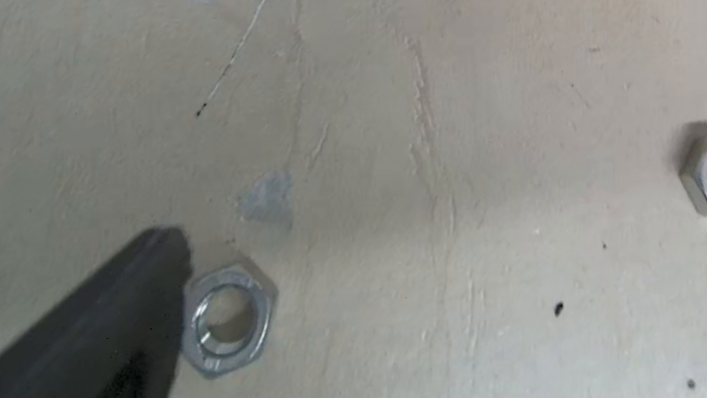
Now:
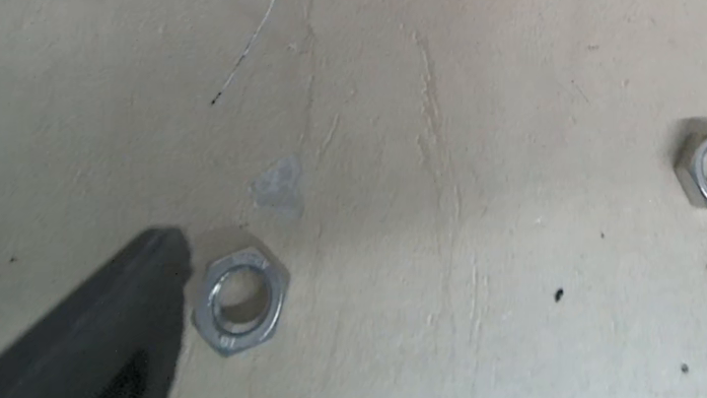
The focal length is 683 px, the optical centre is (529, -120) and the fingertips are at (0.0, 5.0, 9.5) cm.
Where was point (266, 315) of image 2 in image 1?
[252, 335]
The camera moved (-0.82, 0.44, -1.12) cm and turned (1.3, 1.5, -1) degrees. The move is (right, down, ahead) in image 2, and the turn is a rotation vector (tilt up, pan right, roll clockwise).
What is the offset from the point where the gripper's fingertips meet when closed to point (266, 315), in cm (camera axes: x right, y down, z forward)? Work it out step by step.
Same point in image 1: (252, 335)
Lens distortion: small
Without the rotation = (252, 335) rotated by (-1.3, -1.5, 1) degrees = (218, 358)
Shift in x = 218 - 266 = -48 px
Pixels from centre = 218 - 529 = -311 px
Depth = (focal length * move right - pixels from centre * move ahead) / shift = (683 * (-0.82) - (-311) * (-1.12)) / (-48) = (-560.06 - 348.32) / (-48) = -908.38 / (-48) = 18.9 cm
Right of the camera ≈ -7.3 cm
Down from the camera ≈ 11.3 cm
From the fingertips = (right, down, depth) - fingertips = (-7.3, 11.3, 18.9) - (0.0, 5.0, 9.5) = (-7.3, 6.3, 9.4) cm
Between the fingers? no
